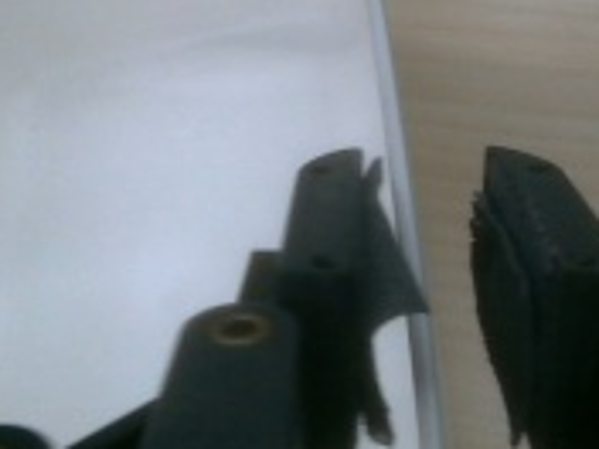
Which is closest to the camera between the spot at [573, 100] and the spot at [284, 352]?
the spot at [284, 352]

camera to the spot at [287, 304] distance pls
approximately 77 mm

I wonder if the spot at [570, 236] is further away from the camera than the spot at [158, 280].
no

